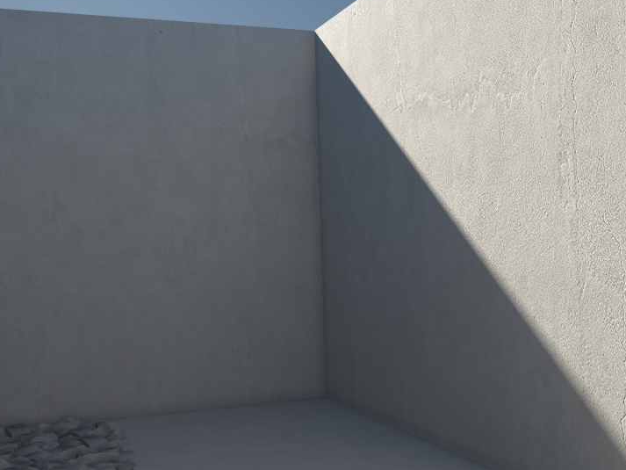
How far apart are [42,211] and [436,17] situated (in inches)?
110

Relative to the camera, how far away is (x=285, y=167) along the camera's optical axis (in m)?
5.77

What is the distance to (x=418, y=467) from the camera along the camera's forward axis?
12.8 feet

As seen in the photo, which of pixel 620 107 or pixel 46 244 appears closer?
pixel 620 107

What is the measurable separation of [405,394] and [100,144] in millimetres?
2617

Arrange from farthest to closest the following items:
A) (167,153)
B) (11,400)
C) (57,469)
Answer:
(167,153) > (11,400) > (57,469)

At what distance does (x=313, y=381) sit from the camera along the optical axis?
19.1 feet

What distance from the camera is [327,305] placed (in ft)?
19.0

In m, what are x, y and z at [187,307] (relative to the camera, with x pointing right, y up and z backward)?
(-0.89, -0.51, -5.46)

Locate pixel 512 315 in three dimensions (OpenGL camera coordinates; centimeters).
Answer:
(94, -38, -371)

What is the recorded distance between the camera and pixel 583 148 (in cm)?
325

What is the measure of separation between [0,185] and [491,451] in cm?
345

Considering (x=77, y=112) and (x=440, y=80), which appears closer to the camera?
(x=440, y=80)

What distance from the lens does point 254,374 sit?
5.63 m

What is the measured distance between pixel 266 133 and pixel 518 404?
2.88 metres

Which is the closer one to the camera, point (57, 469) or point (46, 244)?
point (57, 469)

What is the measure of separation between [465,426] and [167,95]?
3.02 m

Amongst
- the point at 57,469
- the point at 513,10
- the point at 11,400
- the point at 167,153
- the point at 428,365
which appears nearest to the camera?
the point at 513,10

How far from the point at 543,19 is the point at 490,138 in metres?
0.62

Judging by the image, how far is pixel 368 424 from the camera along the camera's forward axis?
4879 mm

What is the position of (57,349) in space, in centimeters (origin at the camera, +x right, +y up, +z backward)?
(-171, -76, -513)

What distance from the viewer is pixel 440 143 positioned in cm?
427

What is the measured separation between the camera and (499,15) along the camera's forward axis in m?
3.76
